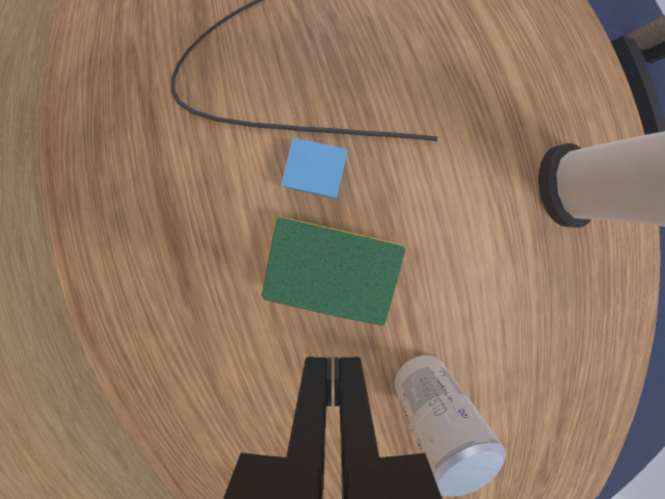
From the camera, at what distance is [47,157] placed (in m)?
0.231

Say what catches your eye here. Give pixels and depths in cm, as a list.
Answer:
- block (314, 168): 21.0 cm
- sponge (331, 271): 21.4 cm
- can (447, 427): 15.1 cm

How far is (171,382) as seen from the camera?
26.1 centimetres

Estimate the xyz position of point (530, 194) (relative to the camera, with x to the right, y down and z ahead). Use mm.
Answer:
(199, -55, 239)

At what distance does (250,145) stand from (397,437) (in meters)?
0.334

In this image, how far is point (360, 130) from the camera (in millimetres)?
230

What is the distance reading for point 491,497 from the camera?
28.9 cm

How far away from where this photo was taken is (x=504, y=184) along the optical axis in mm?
238

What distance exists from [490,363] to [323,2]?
41.4 centimetres

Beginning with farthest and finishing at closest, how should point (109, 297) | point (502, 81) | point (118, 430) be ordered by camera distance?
1. point (118, 430)
2. point (109, 297)
3. point (502, 81)

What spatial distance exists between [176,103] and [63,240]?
0.219m

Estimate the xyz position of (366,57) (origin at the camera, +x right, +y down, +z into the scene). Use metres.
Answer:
(0.031, -0.178, 0.226)

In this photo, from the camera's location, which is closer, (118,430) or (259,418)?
(259,418)

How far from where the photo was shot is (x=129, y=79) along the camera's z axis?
0.736 feet

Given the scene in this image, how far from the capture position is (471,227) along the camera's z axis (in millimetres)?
243

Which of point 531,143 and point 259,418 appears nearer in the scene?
point 531,143

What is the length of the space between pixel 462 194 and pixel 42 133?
0.528 meters

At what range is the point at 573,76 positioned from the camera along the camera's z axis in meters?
0.222
